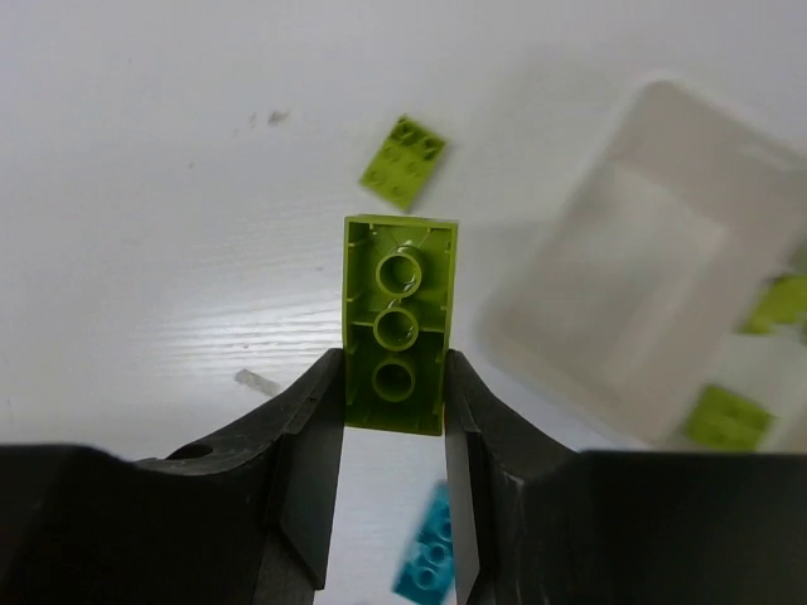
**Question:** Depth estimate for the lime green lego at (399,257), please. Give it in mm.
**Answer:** 144 mm

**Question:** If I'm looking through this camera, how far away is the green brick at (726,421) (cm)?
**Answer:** 28.6 cm

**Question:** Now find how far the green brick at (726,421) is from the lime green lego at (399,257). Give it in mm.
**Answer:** 250 mm

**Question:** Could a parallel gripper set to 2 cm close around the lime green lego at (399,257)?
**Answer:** no

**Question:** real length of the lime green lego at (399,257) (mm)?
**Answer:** 64 mm

